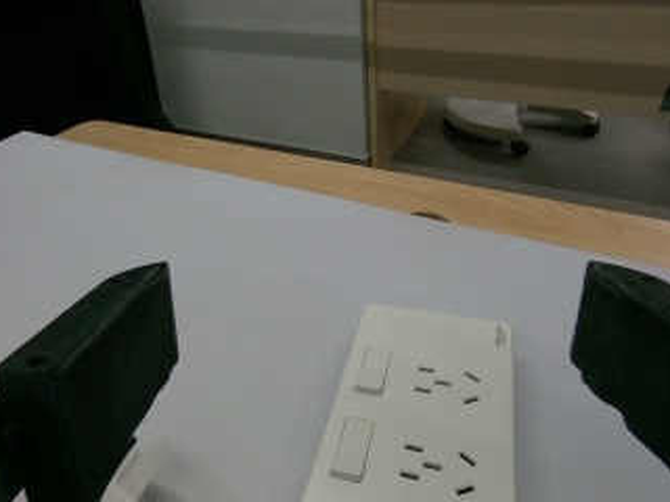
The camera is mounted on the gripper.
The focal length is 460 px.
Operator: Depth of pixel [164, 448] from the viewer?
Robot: 23.6 cm
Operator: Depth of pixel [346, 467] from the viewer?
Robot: 19.7 cm
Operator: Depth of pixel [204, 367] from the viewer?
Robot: 27.7 cm
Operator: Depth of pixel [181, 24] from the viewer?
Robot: 156.8 cm
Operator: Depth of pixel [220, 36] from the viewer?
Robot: 153.5 cm
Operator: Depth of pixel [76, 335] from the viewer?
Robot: 6.7 cm
